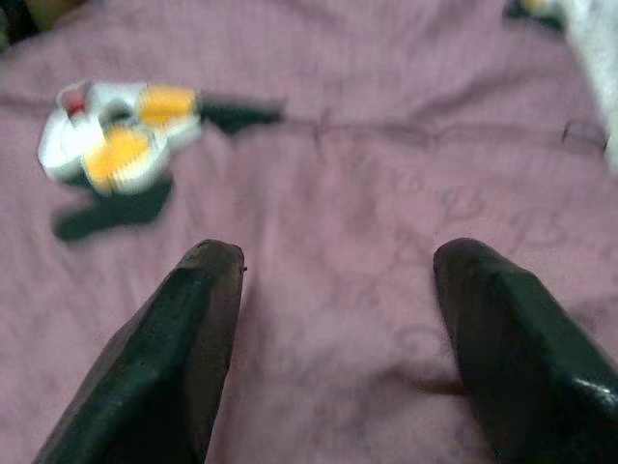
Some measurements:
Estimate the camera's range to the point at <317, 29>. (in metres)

Estimated at 0.268 metres.

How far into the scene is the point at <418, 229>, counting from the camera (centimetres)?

It's roughly 12.5 centimetres from the lens.

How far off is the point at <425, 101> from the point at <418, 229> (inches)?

The distance is about 3.8 inches.

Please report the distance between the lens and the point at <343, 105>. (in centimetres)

Roughly 20.1 centimetres from the viewpoint.

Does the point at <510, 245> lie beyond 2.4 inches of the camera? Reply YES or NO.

YES.

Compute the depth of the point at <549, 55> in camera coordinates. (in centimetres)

Roughly 21.7 centimetres.

